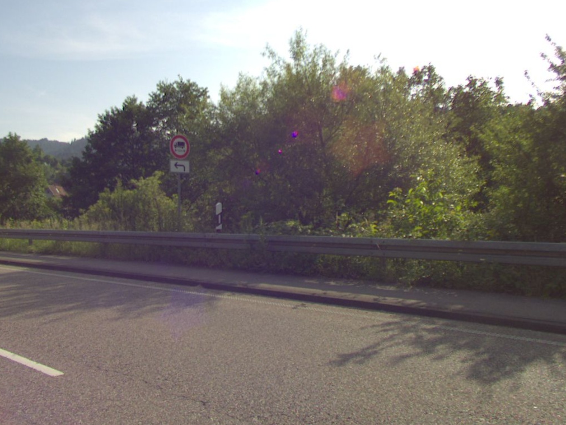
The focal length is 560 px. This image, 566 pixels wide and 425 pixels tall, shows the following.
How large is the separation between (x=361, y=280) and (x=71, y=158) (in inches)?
1308

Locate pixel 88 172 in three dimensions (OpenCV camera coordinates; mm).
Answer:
(-13905, -2778, 38577)

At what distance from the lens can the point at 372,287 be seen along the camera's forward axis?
360 inches

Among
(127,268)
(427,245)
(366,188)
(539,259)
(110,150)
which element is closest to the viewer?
(539,259)

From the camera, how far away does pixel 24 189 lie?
41.6m

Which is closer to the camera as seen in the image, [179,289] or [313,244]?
[179,289]

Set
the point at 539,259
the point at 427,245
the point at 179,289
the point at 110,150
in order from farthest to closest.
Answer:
the point at 110,150 → the point at 179,289 → the point at 427,245 → the point at 539,259

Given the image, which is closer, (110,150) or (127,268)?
(127,268)

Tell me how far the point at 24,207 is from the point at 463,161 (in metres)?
36.3

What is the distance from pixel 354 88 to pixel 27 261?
31.8 ft

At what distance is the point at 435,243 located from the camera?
11.0 metres

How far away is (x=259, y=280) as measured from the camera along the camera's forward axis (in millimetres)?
10191

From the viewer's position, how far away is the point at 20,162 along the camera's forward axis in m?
44.1

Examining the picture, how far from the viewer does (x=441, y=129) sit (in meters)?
16.5

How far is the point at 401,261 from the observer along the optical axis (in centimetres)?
998

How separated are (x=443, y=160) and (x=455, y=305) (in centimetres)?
912

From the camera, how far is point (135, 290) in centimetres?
980

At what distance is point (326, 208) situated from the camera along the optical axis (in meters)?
14.5

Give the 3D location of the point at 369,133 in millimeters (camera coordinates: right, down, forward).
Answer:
(2386, -2187, 16263)

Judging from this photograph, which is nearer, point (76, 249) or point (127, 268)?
point (127, 268)

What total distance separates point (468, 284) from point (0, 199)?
38.9 m

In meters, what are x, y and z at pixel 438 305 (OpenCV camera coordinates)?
(2.01, 1.18, 7.70)

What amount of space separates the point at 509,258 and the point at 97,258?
10.0 m
